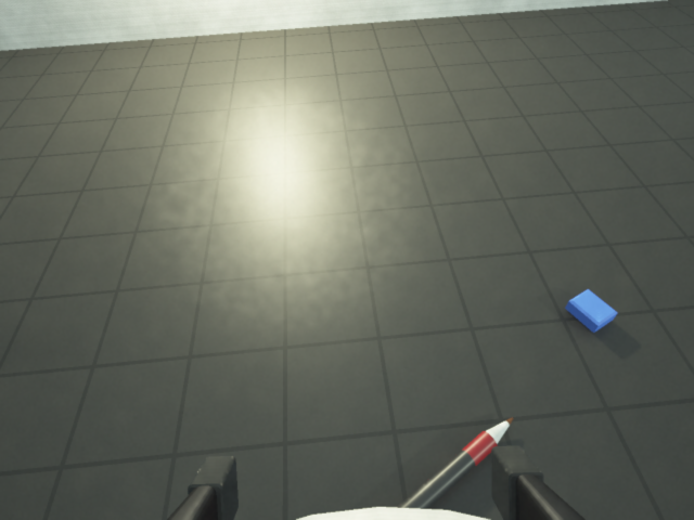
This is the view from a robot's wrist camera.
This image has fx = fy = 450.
What's the camera depth reading for the block at column 591, row 310? Report lengths in inches.

Depth: 11.0 inches.

Of the two, the pen at column 455, row 468 and pixel column 2, row 174, which is closest to the camera?

The pen at column 455, row 468 is in front.

For this photo, is pixel column 321, row 439 or pixel column 357, row 74 closer to the camera?

Pixel column 321, row 439 is closest.

how far apart the block at column 591, row 310 and the pen at column 455, row 468
Report lengths in inches.

The distance is about 5.3 inches.

Do you think pixel column 565, row 23 or pixel column 128, row 332 is closer to the camera?

Pixel column 128, row 332 is closest.

Find the real distance, not the image one, between pixel column 565, row 23 and pixel column 128, row 332. Report lengths in inches.

I'd say 25.1 inches.

